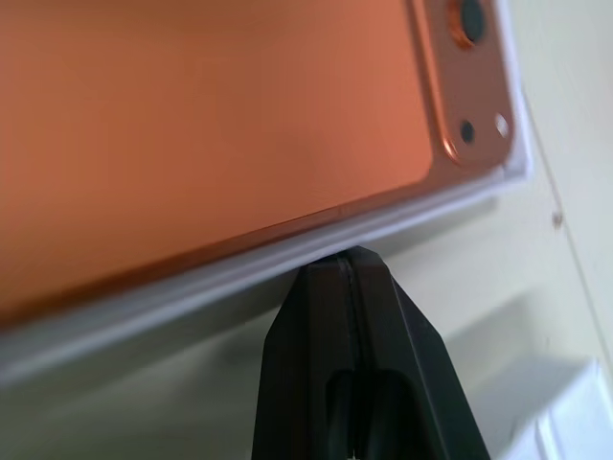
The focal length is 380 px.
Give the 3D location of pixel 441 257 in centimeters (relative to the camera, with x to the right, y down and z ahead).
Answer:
(4.7, 0.9, 12.7)

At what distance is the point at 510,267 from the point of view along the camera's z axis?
0.498 feet

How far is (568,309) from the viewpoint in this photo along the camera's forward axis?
173 mm

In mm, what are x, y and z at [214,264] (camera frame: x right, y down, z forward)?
(-18, 7, 77)

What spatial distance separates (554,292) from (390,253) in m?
0.114

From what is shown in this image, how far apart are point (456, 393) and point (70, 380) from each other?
7.6 centimetres

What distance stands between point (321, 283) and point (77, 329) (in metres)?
0.051

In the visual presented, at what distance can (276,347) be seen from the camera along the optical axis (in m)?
0.064

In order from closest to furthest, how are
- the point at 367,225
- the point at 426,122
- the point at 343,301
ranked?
the point at 343,301 < the point at 367,225 < the point at 426,122

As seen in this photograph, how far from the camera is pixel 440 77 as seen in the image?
4.85 inches

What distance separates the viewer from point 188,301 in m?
0.076

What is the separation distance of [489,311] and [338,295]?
0.312 feet

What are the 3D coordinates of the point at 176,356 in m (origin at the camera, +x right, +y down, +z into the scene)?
(-0.027, 0.027, 0.081)

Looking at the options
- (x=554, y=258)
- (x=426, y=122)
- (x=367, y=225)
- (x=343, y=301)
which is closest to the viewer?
(x=343, y=301)

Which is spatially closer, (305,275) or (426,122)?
(305,275)

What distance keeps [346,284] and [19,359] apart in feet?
0.216

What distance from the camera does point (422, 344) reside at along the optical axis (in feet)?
0.210

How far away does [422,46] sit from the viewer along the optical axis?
0.396 feet

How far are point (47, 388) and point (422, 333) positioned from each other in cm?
7.7

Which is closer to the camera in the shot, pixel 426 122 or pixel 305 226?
pixel 305 226

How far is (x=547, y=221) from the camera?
0.177 meters

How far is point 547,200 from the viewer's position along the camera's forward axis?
181mm
